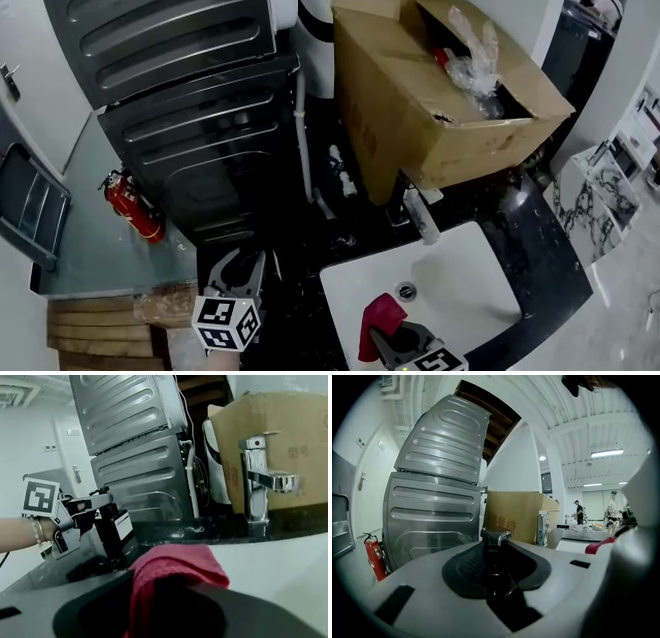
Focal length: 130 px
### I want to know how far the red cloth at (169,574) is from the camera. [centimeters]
8.7

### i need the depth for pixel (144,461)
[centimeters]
59.8

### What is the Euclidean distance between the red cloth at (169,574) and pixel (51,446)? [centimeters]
255.0

